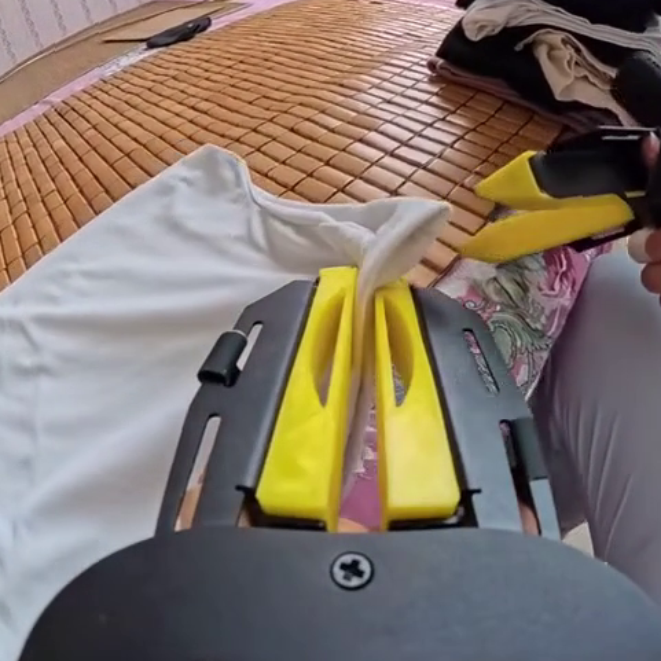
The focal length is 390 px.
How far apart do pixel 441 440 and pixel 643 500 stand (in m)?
0.302

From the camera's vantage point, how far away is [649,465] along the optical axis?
0.773ft

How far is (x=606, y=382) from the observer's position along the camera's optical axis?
0.279m

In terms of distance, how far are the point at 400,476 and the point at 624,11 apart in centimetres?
51.3

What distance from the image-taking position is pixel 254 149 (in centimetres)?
41.3

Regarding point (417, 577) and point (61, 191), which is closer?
point (417, 577)

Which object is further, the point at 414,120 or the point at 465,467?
the point at 414,120

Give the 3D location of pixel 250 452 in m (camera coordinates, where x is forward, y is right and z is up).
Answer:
(0.073, -0.015, -0.024)

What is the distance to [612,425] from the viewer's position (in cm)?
27.1

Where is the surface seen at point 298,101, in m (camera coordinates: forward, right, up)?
(0.471, -0.049, 0.313)

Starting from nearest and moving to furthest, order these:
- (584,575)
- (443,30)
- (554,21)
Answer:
(584,575) < (554,21) < (443,30)

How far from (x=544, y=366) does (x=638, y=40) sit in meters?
0.380

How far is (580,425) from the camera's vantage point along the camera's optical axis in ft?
0.991

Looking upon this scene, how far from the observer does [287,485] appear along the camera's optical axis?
0.069 metres

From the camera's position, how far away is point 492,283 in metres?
0.282

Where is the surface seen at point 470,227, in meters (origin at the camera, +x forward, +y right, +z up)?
(0.309, 0.121, 0.087)

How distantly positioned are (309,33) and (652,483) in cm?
91.2

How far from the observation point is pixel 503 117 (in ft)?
1.301

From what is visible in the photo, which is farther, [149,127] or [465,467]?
[149,127]

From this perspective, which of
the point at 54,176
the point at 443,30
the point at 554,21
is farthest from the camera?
the point at 443,30

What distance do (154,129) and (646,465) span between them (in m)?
0.696

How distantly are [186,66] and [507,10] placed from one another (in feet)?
2.024

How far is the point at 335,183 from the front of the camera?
14.11 inches
